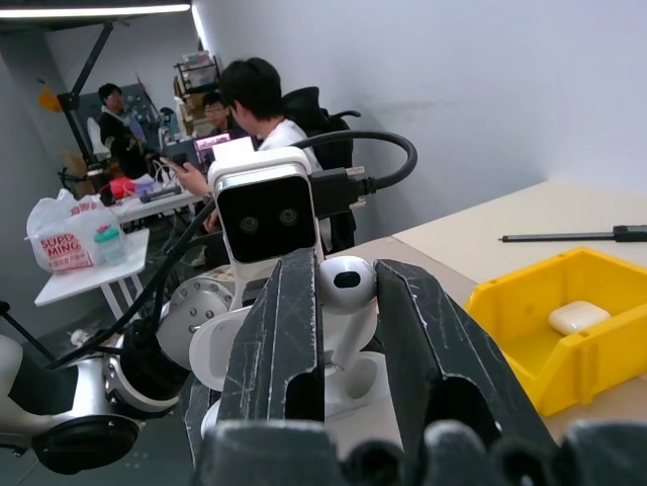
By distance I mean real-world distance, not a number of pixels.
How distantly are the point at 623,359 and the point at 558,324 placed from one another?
0.087 m

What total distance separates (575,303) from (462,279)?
0.166 meters

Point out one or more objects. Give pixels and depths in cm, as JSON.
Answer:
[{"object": "tiny white earbud", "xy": [347, 287], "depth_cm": 9.7}]

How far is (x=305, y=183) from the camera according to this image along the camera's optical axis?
17.3cm

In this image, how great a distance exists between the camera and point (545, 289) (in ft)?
1.321

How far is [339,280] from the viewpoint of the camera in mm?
99

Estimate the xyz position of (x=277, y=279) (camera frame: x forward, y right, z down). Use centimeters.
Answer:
(8.0, -0.8, 0.8)

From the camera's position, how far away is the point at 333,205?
0.196 m

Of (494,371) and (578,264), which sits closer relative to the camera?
(494,371)

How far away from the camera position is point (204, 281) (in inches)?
11.19

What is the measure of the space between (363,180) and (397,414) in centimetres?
13.8

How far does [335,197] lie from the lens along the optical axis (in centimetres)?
19.6

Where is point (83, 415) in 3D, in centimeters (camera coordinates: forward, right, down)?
(28.4, -16.9, 12.5)

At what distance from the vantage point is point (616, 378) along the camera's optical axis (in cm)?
32.6

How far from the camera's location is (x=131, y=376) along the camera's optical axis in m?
0.284

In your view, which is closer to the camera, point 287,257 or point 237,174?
point 287,257

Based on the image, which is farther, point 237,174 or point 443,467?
point 237,174

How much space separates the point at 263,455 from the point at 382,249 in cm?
69.1
